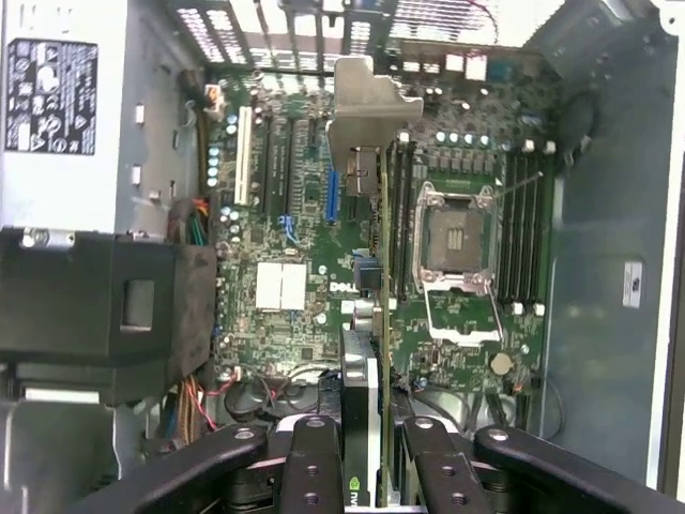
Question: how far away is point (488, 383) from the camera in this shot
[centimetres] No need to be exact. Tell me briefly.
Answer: Looks like 40 centimetres.

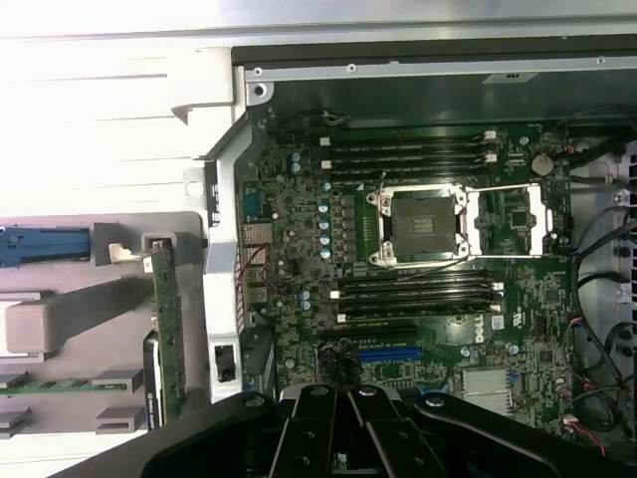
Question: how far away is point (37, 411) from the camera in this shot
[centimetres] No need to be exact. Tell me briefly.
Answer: Looks like 37 centimetres.

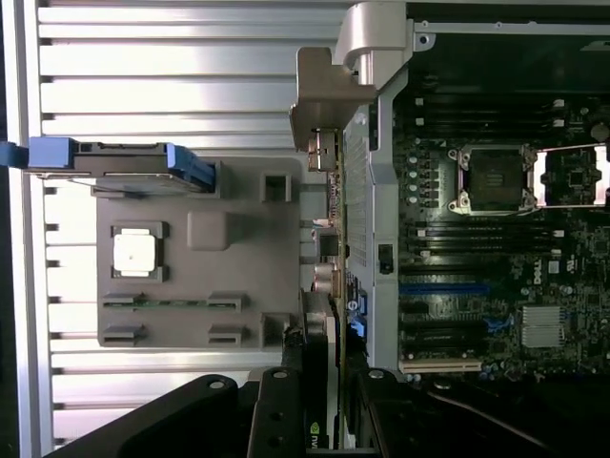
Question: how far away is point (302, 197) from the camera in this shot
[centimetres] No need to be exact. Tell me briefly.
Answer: Looks like 41 centimetres.

